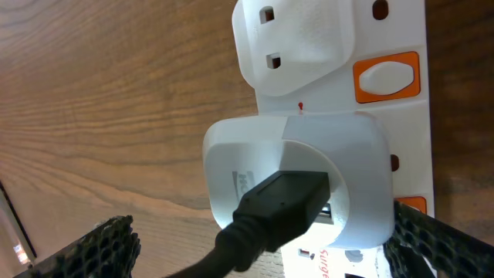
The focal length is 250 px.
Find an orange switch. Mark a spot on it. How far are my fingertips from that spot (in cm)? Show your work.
Where the fingertips would meet: at (244, 229), depth ≈ 9.5 cm
Orange switch: at (380, 76), depth ≈ 8.7 cm
Ahead = object depth - fingertip depth = 8.7 - 9.5 = -0.8 cm
Right of the fingertips ≈ 4.8 cm
Down from the fingertips ≈ -5.6 cm
Straight-line distance = sqrt(ahead^2 + right^2 + down^2) = sqrt((-0.8)^2 + 4.8^2 + (-5.6)^2) = 7.4 cm
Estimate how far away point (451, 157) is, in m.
0.10
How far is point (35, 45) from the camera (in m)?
0.26
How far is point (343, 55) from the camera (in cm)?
8.7
